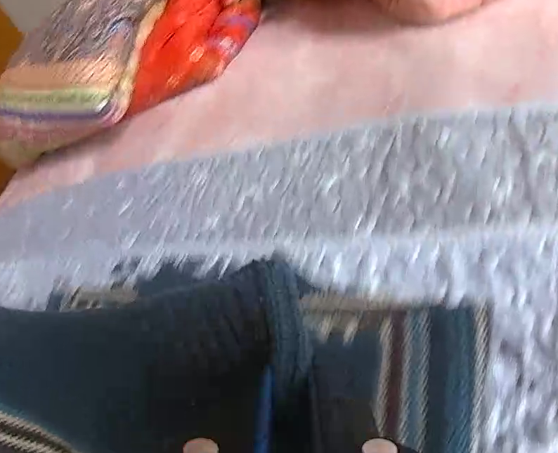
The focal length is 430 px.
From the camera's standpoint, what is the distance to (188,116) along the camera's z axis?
27.59 inches

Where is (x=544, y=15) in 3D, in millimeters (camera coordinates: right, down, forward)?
(370, -310, 473)

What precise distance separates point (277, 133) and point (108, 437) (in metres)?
0.46

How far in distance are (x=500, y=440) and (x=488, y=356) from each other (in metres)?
0.06

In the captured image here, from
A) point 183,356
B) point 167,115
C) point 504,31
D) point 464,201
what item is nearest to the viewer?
point 183,356

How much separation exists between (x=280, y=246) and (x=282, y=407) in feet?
0.98

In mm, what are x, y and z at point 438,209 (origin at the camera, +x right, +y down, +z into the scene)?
(136, -16, 352)

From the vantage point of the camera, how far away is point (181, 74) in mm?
736

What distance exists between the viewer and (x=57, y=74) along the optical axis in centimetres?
68.6

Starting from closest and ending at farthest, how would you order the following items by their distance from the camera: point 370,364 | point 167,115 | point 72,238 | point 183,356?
point 183,356
point 370,364
point 72,238
point 167,115

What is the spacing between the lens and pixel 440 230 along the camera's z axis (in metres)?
0.34

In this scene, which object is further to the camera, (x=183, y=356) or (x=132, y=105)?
(x=132, y=105)

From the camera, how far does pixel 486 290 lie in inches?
11.34

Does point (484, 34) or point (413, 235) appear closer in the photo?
point (413, 235)

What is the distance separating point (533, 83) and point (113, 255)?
21.67 inches

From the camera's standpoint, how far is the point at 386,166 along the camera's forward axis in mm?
415

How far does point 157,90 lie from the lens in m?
0.75

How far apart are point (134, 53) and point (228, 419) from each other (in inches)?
30.18

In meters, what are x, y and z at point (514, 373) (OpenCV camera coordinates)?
(0.156, 0.095, 0.243)

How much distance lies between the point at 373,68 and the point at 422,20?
0.12 metres

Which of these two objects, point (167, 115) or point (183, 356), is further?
point (167, 115)

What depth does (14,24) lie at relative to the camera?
6.337 feet

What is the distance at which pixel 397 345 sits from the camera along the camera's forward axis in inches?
10.76
